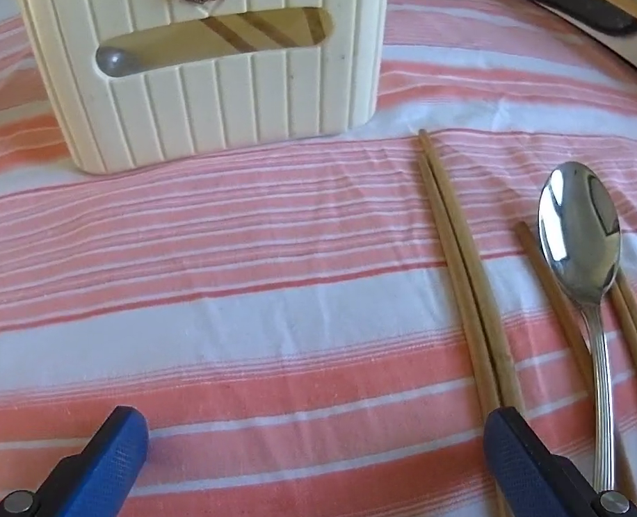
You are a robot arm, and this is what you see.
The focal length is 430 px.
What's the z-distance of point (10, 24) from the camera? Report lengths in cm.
~41.3 cm
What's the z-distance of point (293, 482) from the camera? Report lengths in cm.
~10.2 cm
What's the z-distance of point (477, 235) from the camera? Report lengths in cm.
~16.2 cm
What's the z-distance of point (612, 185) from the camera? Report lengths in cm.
~19.1 cm
